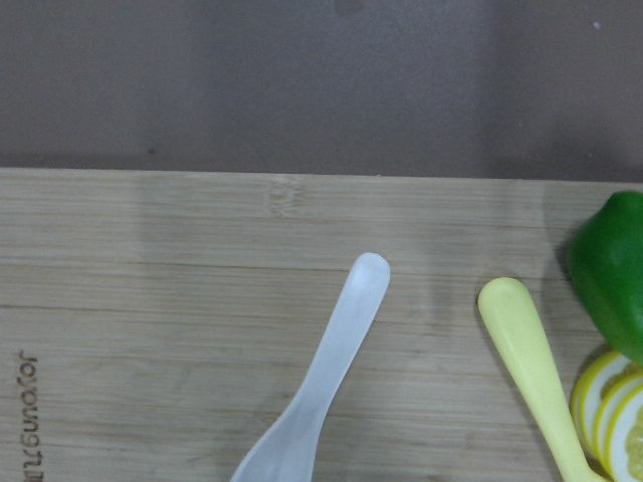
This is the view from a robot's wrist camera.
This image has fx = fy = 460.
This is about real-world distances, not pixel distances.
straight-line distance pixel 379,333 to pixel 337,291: 27 millimetres
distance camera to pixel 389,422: 211 millimetres
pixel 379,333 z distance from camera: 207 millimetres
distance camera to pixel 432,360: 207 millimetres
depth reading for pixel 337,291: 206 millimetres
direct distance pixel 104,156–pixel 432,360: 179 millimetres
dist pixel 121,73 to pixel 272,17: 75 millimetres
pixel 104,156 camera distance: 221 millimetres
